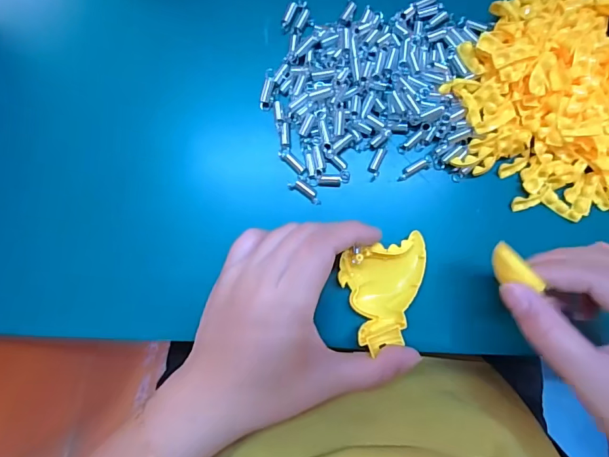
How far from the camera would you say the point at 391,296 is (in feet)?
0.92

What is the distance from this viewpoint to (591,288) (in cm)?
20.1

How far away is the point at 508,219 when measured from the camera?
29.2 cm

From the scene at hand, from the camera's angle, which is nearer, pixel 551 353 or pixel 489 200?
pixel 551 353

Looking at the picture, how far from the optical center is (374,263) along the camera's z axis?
0.28 m

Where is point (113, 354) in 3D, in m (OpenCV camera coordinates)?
(-0.200, 0.132, 0.489)

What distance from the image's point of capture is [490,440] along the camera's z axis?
29.4 cm

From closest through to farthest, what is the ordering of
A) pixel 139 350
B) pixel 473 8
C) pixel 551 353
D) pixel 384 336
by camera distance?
pixel 551 353, pixel 384 336, pixel 473 8, pixel 139 350

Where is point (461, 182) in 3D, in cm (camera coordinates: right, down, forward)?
(11.5, -3.4, 29.4)

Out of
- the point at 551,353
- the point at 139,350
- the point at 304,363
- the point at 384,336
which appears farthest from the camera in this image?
the point at 139,350

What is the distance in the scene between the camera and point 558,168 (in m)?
0.28

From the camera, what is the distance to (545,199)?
284 mm

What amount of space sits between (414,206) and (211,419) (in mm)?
184

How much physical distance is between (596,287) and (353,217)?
0.15 meters

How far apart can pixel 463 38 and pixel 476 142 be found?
80 millimetres

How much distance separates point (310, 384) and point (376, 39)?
0.745 feet

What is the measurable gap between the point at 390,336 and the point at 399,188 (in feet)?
0.33

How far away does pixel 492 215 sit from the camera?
294 mm

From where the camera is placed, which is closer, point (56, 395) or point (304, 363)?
point (304, 363)

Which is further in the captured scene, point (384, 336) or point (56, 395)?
point (56, 395)

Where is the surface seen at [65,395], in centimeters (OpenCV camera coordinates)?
(-22.8, 16.0, 45.5)

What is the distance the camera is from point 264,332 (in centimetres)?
23.7

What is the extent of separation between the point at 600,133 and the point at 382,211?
0.507 ft
